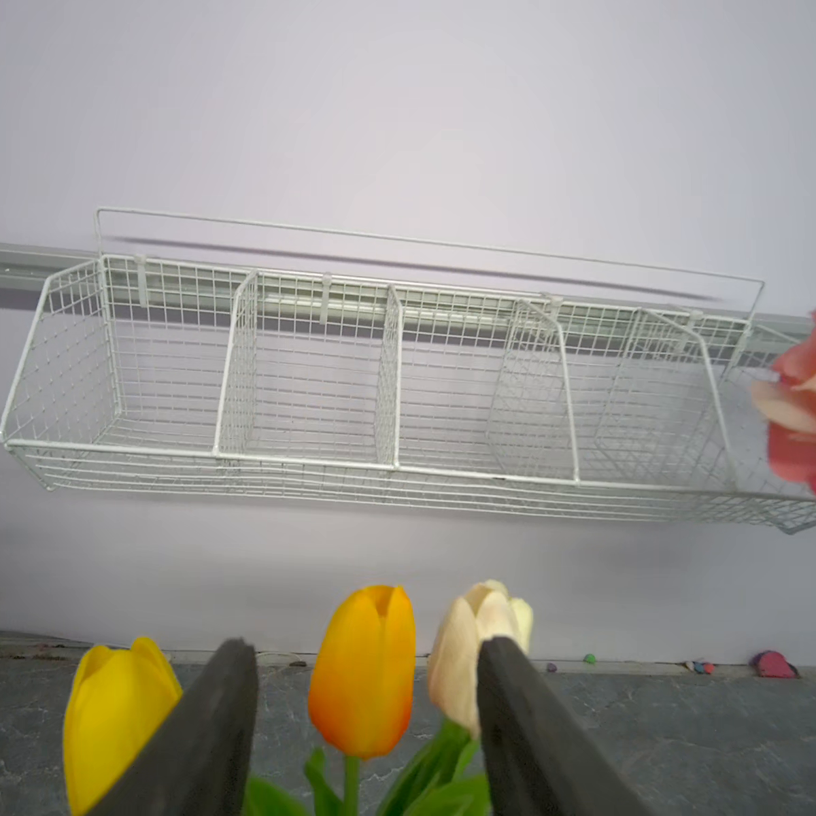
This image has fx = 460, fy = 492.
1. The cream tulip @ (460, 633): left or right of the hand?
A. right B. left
A
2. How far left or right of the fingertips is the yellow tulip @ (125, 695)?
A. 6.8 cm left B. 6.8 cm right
A
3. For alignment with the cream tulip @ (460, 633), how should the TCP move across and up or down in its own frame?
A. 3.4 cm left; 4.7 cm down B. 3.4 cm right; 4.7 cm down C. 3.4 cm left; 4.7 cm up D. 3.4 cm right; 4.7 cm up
B
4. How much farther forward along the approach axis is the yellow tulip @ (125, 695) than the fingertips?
2.0 cm.
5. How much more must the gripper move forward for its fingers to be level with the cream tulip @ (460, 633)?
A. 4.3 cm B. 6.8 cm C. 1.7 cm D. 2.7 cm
A
